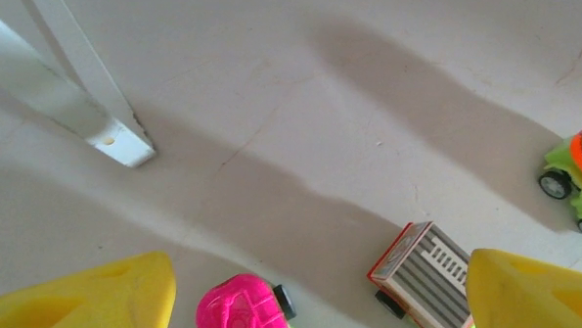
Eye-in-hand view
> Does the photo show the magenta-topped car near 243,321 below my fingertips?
yes
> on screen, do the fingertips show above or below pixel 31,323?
above
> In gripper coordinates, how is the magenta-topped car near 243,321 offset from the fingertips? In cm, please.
2.3 to the left, 3.2 down, 1.0 forward
